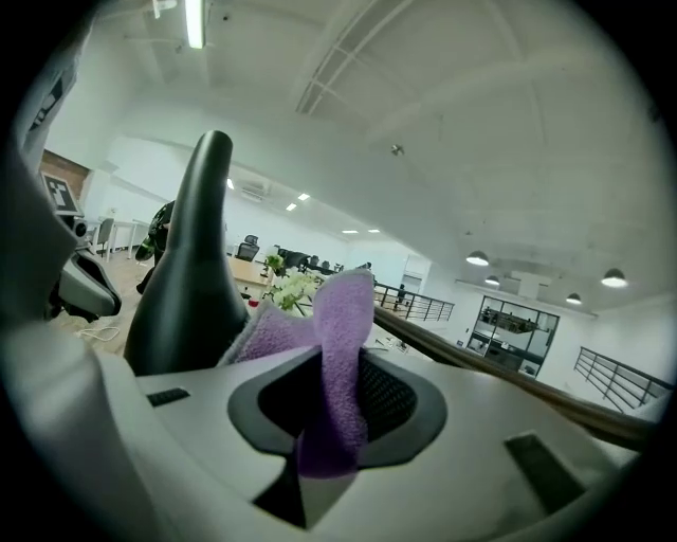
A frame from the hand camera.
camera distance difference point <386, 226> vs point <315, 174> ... 0.8 m
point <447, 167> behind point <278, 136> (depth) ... 0.3 m
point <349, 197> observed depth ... 2.7 m
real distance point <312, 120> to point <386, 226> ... 2.4 m
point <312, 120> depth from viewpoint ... 2.1 m
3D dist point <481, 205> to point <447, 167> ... 1.2 m
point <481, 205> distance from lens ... 2.6 m
